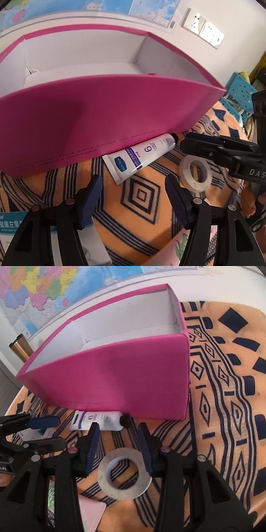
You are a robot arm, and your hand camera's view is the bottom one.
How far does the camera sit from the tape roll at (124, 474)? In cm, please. Approximately 11.8 cm.
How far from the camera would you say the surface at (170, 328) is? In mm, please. Approximately 246 mm.
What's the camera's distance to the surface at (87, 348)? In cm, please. The surface at (87, 348) sits about 32.6 cm away.
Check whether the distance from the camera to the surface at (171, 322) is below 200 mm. No.
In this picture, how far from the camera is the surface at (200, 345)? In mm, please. Maybe 200 mm.
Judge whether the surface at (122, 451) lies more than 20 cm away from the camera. No.
